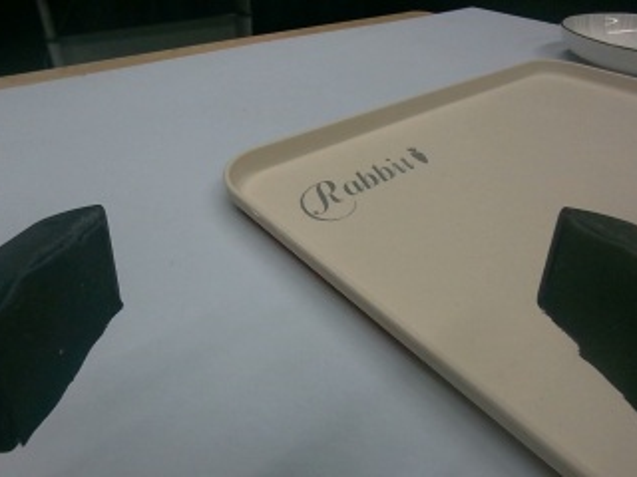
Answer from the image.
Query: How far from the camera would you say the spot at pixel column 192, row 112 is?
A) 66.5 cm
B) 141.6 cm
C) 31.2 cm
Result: C
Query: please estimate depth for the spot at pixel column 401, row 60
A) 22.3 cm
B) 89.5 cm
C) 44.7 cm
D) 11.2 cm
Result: C
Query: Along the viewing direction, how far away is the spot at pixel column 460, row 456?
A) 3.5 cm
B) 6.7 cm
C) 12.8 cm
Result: C
